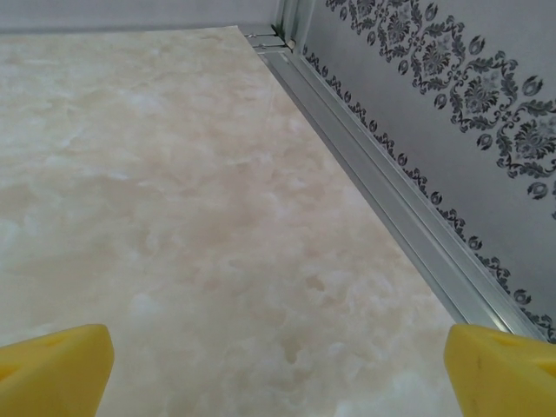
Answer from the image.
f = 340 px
1. 18 centimetres: is the spot at pixel column 418, row 209 farther than that from the camera? Answer yes or no.
yes
2. The spot at pixel column 156, row 81 or the spot at pixel column 29, row 127: which one is nearer the camera? Tell me briefly.
The spot at pixel column 29, row 127, it seems.
3. Tell me the distance from the camera to the spot at pixel column 122, row 18. [centimeters] Roughly is fine. Tell me briefly.
Depth: 39 centimetres.
4. How far off is the spot at pixel column 487, row 204 from whoever took this picture? [centimeters] Roughly is fine. Tell me briefly.
Estimated at 32 centimetres.
